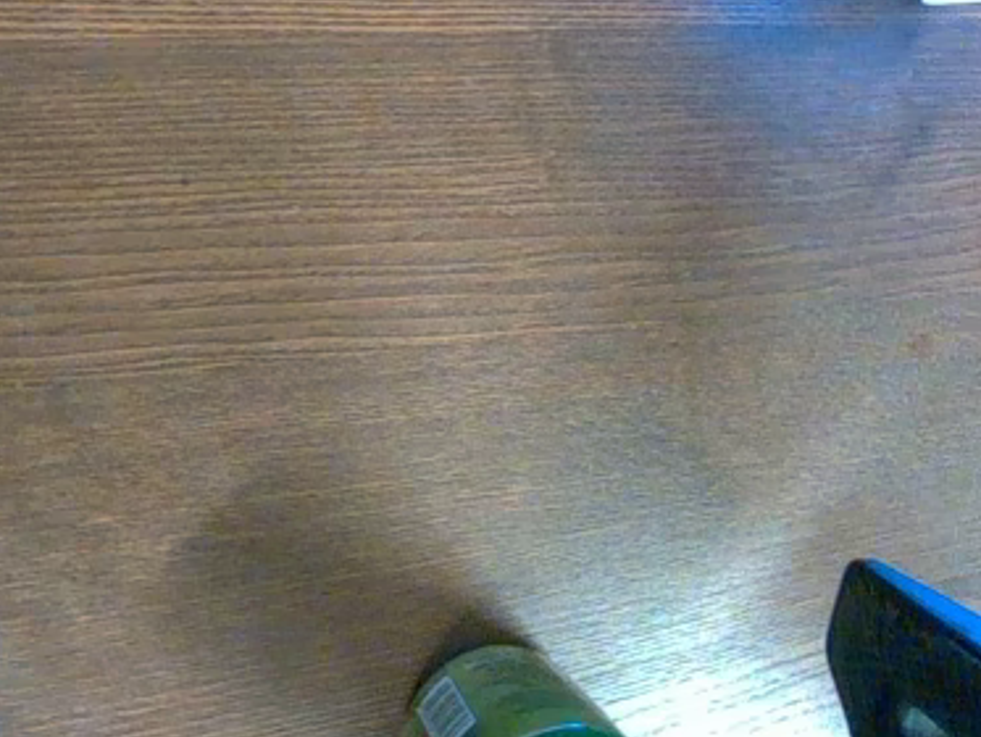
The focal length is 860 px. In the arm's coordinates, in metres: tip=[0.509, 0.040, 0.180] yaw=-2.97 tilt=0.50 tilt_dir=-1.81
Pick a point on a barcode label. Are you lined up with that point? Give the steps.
Barcode label: pixel (445, 714)
Where the gripper would land: (286, 416)
Error right in the picture: about 0.048 m
Error up in the picture: about -0.091 m
Picture right, in the arm's axes = (cos(yaw), sin(yaw)) = (cos(-2.97), sin(-2.97)) = (-0.985, -0.171)
Picture up, in the arm's axes = (-sin(yaw), cos(yaw)) = (0.171, -0.985)
Move = error right * picture right + error up * picture up = 0.048 * (-0.985, -0.171) + (-0.091) * (0.171, -0.985) = (-0.063, 0.081) m
Target = tip + move = (0.509, 0.040) + (-0.063, 0.081) = (0.446, 0.121) m
Distance to move = sqrt((-0.063)^2 + 0.081^2) = 0.103 m
Lined up (within 0.02 m)? 0.103 >= 0.02, so no
